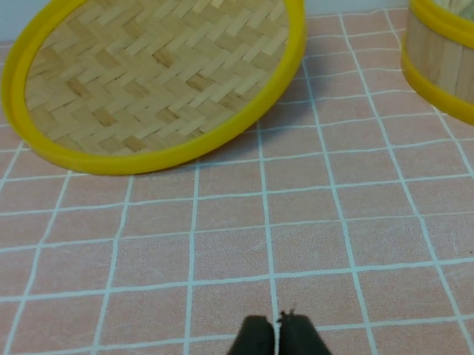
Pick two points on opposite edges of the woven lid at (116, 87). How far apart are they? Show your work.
Actual span ≈ 23.9 cm
Endpoints: (1, 87), (287, 87)
Apparent span = 287 - 1 = 286 px
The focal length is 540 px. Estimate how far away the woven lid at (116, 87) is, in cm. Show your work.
Depth = focal length * actual span / apparent span = 540 * 23.9 / 286 = 45.1 cm
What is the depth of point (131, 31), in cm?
49.8
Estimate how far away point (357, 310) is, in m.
0.289
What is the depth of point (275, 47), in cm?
42.7
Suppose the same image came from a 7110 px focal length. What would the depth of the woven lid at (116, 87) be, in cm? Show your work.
Depth = focal length * actual span / apparent span = 7110 * 23.9 / 286 = 594.2 cm
